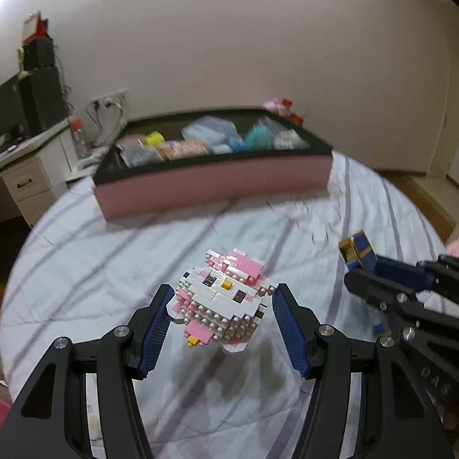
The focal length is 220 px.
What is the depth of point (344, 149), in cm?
158.4
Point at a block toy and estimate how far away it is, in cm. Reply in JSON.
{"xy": [219, 302], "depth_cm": 9.3}
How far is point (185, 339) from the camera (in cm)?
12.8
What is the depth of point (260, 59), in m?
1.032
